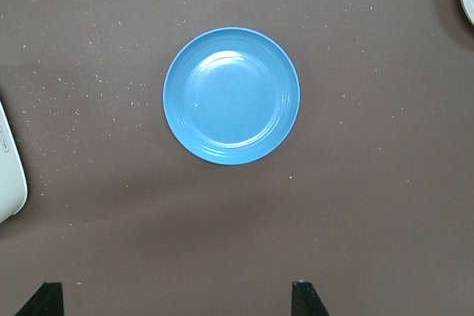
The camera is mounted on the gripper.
The blue plate located at column 232, row 85: nearer than 100 centimetres to the end effector's fingertips? Write 1 for yes and 0 for no.
1
